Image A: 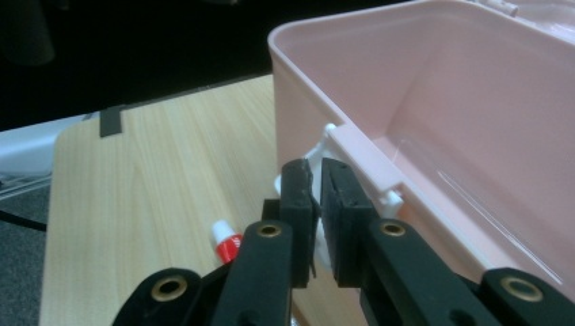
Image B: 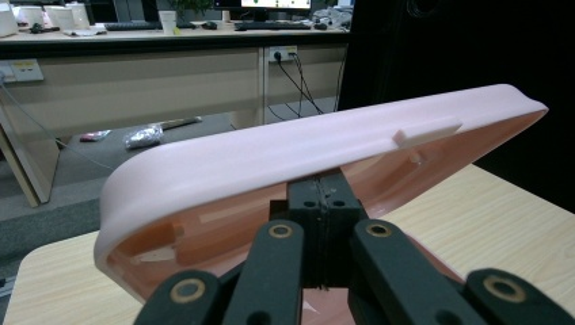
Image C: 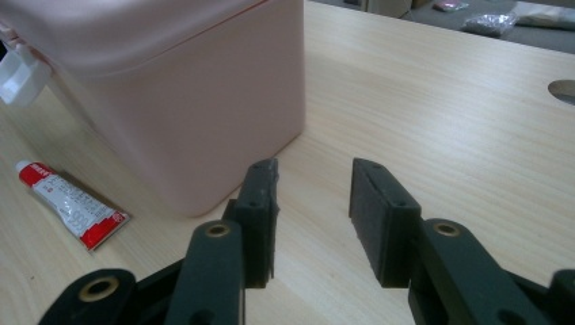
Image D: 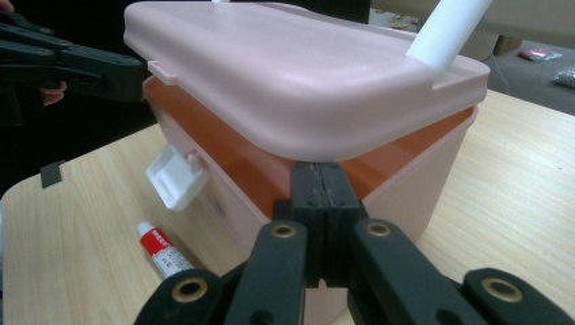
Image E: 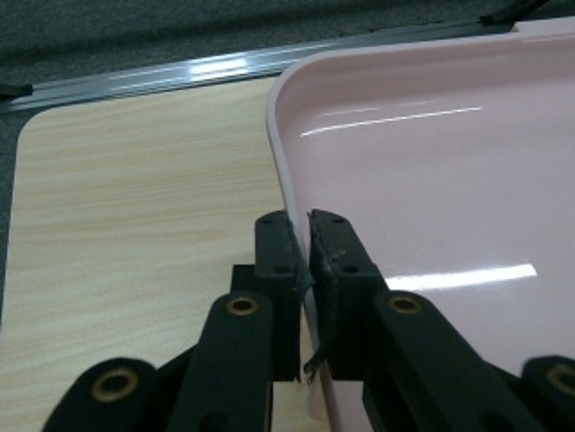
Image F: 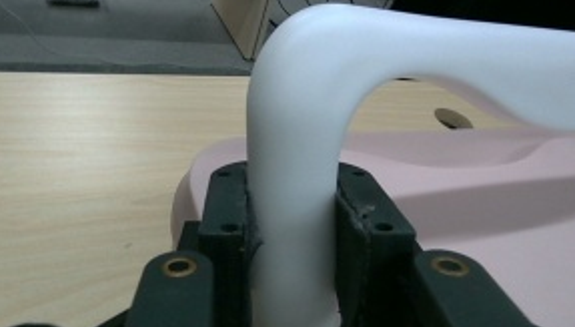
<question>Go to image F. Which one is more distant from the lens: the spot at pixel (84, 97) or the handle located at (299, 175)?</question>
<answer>The spot at pixel (84, 97) is deeper.</answer>
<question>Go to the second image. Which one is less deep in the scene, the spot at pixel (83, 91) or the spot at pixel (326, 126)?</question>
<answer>The spot at pixel (326, 126), I think.</answer>
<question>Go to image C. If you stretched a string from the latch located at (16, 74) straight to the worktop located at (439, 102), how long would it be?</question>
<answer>It's about 33.9 cm.</answer>
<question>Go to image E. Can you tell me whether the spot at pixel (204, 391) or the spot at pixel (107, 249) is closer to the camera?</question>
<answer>That's the spot at pixel (204, 391).</answer>
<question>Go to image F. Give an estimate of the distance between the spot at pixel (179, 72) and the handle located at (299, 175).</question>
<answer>Roughly 152.5 cm.</answer>
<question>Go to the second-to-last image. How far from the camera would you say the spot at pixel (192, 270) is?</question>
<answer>I'd say 21.8 cm.</answer>
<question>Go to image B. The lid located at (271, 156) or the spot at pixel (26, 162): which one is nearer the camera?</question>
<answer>The lid located at (271, 156) is closer to the camera.</answer>
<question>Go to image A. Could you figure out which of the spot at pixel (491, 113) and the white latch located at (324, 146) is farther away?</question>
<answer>The spot at pixel (491, 113), by depth.</answer>
